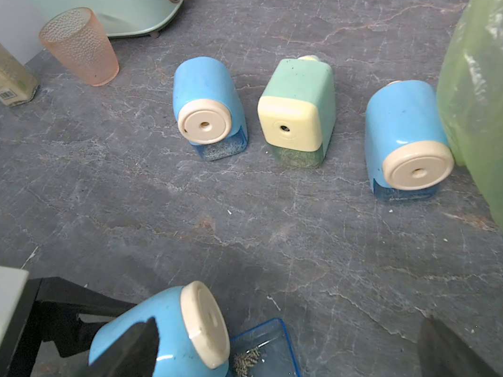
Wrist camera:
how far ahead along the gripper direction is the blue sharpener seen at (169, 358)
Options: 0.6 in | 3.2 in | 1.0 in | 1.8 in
1.8 in

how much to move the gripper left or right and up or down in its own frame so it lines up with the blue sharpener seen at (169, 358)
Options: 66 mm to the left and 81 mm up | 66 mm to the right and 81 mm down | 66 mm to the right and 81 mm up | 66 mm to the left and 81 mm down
66 mm to the left and 81 mm down

